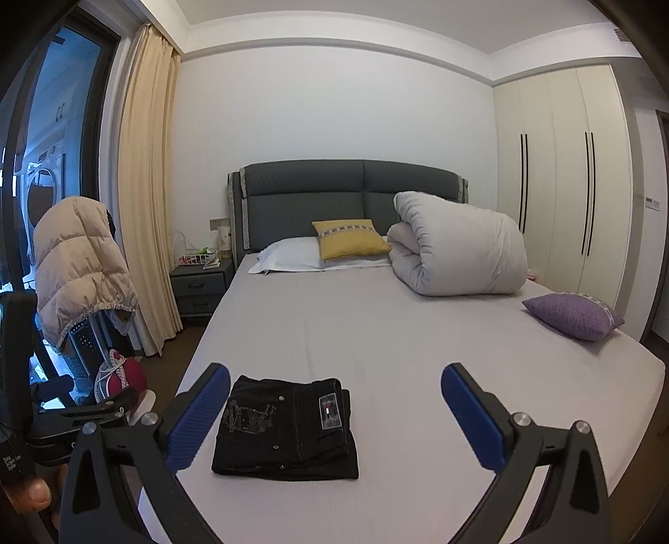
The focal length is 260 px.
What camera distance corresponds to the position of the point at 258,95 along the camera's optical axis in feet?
4.791

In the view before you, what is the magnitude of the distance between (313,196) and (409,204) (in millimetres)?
861

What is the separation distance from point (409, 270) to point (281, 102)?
1526 millimetres

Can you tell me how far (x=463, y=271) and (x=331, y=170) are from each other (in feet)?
4.000

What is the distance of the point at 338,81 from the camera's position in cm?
152.1

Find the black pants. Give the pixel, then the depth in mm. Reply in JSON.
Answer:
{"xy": [286, 422], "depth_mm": 404}

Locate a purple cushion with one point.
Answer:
(575, 314)

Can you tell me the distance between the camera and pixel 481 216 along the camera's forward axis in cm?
96.7

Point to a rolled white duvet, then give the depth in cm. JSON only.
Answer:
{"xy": [460, 245], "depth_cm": 91.9}

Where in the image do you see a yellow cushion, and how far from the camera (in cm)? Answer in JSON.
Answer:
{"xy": [348, 238], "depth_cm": 142.4}

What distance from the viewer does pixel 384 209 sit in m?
1.859

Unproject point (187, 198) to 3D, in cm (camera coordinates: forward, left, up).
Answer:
(161.7, 107.5, 67.1)

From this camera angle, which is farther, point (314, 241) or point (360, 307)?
point (314, 241)

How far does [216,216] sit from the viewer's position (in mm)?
1728

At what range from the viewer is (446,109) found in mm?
1702

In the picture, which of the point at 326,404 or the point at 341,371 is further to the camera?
the point at 341,371

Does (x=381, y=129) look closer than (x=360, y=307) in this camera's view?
No

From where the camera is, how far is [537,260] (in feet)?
5.662

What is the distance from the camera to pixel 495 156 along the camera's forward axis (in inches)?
75.67

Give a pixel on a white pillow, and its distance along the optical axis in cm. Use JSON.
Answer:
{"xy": [288, 255], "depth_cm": 144.2}

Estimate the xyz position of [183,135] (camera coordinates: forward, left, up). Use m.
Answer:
(1.430, 1.101, 1.134)

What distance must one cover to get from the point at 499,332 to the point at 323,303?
25.72 inches

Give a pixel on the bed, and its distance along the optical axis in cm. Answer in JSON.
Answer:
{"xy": [402, 335], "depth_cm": 75.7}
